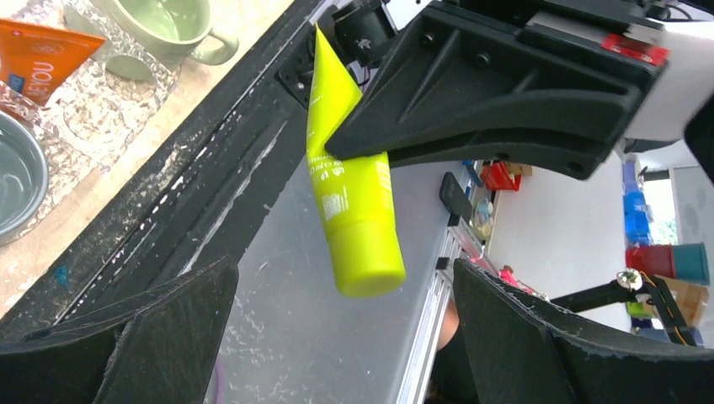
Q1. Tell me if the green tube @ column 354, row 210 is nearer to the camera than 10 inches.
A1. Yes

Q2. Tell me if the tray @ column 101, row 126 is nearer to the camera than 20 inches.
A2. Yes

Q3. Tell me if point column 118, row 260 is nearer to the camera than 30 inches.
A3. Yes

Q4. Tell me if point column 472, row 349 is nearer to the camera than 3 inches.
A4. No

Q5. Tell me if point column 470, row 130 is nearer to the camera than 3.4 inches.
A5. No

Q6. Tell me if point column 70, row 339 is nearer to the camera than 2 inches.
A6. No

